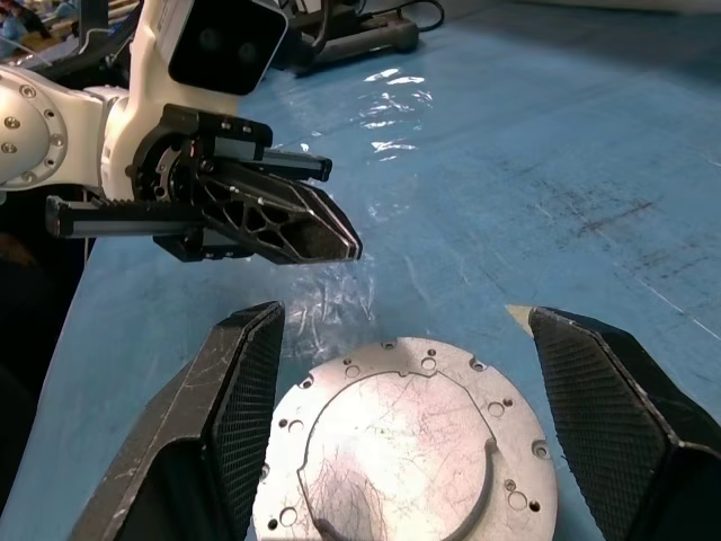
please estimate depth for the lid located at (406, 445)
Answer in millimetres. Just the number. 135
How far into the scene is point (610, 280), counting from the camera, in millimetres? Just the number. 230
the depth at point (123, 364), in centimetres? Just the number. 27.6
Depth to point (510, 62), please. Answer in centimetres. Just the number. 50.5
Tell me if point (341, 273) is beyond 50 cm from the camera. No
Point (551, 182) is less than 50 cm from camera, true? Yes
